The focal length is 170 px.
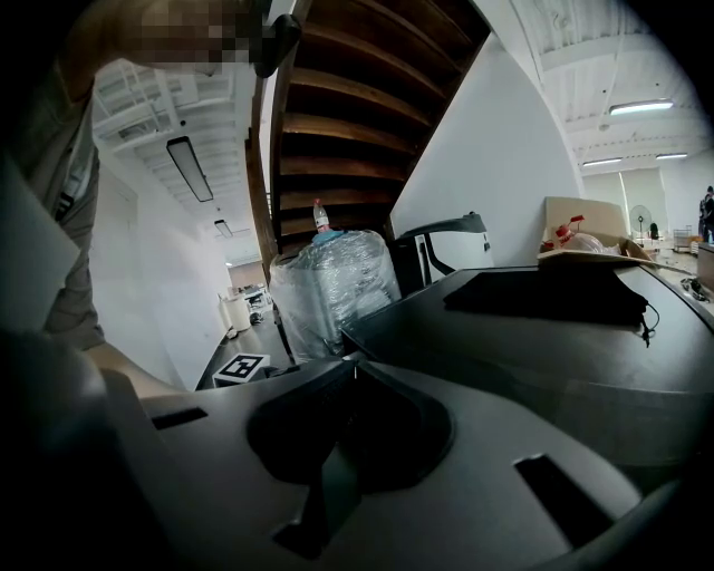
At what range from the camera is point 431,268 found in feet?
3.41

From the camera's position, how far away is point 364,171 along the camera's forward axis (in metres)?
1.25

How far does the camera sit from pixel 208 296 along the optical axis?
8.551ft

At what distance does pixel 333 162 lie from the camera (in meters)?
1.11

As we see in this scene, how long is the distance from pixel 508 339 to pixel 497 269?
41.0 cm

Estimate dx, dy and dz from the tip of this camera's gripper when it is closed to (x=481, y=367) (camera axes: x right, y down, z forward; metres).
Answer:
(0.133, 0.036, 0.033)

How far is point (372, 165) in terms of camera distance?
1294 millimetres

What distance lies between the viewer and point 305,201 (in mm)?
1257

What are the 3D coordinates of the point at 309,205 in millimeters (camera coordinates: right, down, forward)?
(-400, -615, 1279)

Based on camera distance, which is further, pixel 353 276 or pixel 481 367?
pixel 353 276

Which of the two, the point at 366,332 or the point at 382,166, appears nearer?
the point at 366,332

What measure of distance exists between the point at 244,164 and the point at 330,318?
2482 mm

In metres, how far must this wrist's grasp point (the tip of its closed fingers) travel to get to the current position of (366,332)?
0.20

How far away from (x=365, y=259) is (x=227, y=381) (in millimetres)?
613

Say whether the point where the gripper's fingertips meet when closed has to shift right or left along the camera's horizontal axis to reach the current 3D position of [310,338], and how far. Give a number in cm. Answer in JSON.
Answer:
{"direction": "left", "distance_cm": 19.6}

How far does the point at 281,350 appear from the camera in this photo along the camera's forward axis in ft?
6.86

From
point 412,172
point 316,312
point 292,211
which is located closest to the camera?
point 316,312

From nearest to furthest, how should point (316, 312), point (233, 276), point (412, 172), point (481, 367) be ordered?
point (481, 367) < point (316, 312) < point (412, 172) < point (233, 276)

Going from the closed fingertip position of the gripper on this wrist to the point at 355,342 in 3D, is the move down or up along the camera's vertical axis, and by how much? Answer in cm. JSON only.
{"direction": "down", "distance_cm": 5.2}

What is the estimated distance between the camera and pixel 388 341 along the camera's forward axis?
25.0 centimetres

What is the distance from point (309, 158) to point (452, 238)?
1099 millimetres

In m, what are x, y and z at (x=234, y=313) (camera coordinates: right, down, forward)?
(-2.760, 0.734, 3.230)

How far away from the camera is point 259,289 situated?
7064 mm

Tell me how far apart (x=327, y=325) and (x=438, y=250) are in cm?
79.1

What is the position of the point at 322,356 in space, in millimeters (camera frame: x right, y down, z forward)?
(-150, 316, 665)

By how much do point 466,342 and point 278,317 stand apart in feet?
6.01

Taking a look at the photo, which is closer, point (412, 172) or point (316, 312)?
point (316, 312)
